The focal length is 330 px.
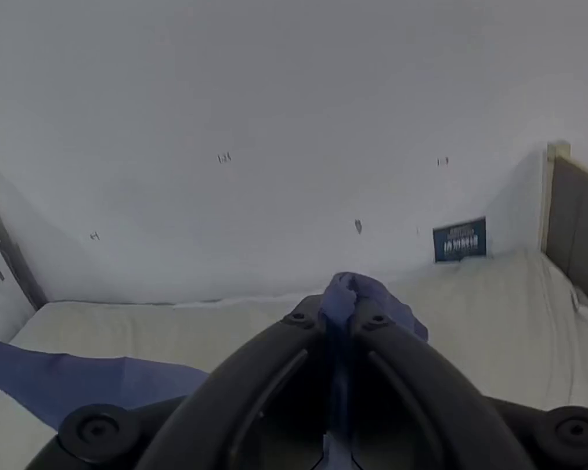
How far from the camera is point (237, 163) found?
36.13 inches

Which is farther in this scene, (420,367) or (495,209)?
(495,209)

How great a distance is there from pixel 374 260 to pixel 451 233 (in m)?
0.26

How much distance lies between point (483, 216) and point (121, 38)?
1234mm

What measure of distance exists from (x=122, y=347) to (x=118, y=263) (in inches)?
13.74

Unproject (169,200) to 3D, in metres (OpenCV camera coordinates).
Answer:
(-0.398, -0.095, 1.008)

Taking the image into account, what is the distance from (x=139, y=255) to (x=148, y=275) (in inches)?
3.51

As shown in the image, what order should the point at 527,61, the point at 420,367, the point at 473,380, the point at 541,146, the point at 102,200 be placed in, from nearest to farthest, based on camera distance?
1. the point at 420,367
2. the point at 473,380
3. the point at 527,61
4. the point at 541,146
5. the point at 102,200

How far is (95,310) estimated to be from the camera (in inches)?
45.82

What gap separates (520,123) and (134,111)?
115.1 cm

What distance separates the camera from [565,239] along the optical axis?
690mm

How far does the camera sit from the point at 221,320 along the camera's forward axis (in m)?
1.01

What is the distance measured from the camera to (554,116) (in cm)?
72.1

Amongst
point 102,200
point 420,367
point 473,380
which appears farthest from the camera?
point 102,200

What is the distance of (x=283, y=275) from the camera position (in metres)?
1.08

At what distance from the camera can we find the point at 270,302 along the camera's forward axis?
1042mm

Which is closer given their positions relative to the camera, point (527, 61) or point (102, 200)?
point (527, 61)

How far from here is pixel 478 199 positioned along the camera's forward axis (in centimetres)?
88.3

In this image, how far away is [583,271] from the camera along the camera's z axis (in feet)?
2.01

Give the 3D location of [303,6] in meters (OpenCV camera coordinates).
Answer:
(0.009, -0.563, 0.682)

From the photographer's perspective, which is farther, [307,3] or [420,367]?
[307,3]

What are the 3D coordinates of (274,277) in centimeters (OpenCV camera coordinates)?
(-6.6, 14.2, 109.3)

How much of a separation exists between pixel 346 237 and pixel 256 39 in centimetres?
62.0
